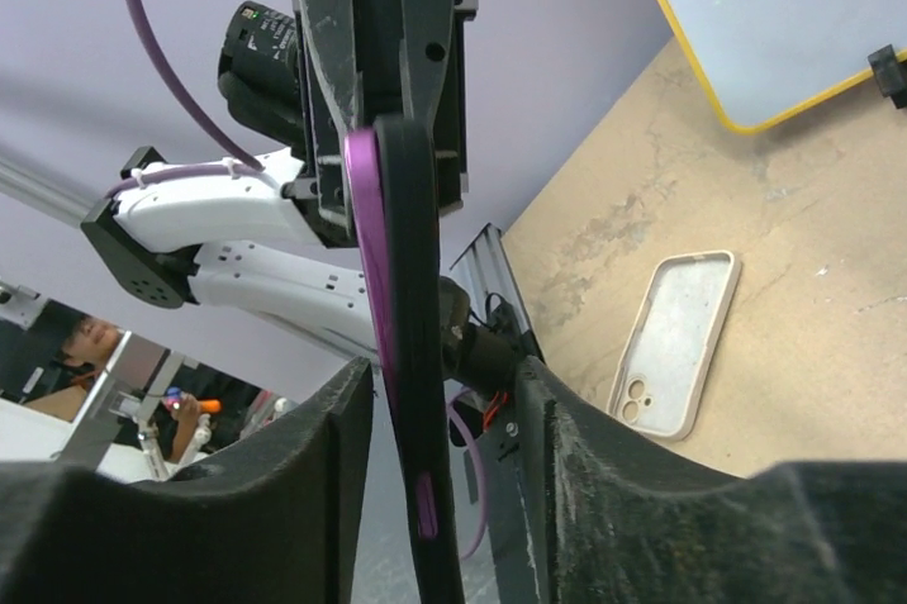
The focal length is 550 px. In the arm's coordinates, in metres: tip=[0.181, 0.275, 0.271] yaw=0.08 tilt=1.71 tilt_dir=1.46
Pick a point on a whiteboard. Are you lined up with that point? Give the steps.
Whiteboard: at (778, 50)
Spot straight below the gripper: below the image
Offset right in the image ≈ 0.151 m
Offset up in the image ≈ 0.320 m
Image right, in the arm's axes = (cos(yaw), sin(yaw)) = (cos(0.08), sin(0.08)) = (0.997, 0.080)
Image up, in the arm's axes = (-sin(yaw), cos(yaw)) = (-0.080, 0.997)
Move = offset right × image right + offset up × image up = 0.151 × (0.997, 0.080) + 0.320 × (-0.080, 0.997) = (0.125, 0.331) m
Goal = tip + move = (0.181, 0.275) + (0.125, 0.331) = (0.306, 0.606) m
Length of the move = √(0.125² + 0.331²) = 0.354 m
Lined up (within 0.02 m)? 0.354 ≥ 0.02, so no
